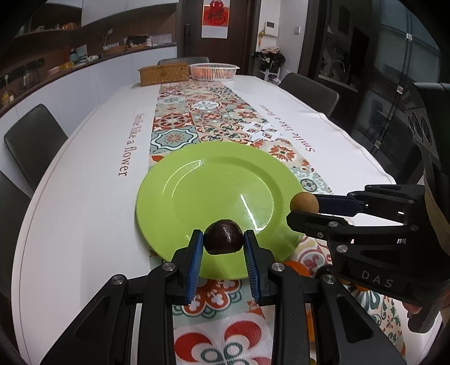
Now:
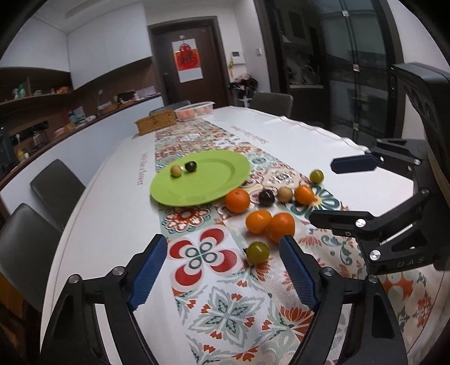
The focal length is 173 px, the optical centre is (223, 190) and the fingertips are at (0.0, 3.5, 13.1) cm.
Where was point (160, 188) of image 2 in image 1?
[150, 206]
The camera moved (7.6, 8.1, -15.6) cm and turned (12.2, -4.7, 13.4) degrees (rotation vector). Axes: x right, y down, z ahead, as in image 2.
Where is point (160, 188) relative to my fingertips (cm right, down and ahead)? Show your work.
In image 1: (150, 206)
Lens distortion: small
Corrected for the turn = (150, 206) rotated by (-12.2, 4.7, -13.4) degrees = (173, 259)
Disparity in y = 259 − 188 = 71 px
Pixels from centre = 259 − 190 = 69 px
Depth = (focal length × move down − pixels from centre × move ahead) / disparity = (173 × 8.1 − 69 × (-15.6)) / 71 = (1401.3 − (-1076.4)) / 71 = 2477.7 / 71 = 34.9 cm
Right of the camera ≈ -13.2 cm
Down from the camera ≈ -0.5 cm
From the fingertips = (right, down, depth) − fingertips = (-13.2, -0.5, 34.9) − (0.0, 3.5, 13.1) = (-13.2, -4.0, 21.8) cm
If I closed now, would that point be between the fingertips? no
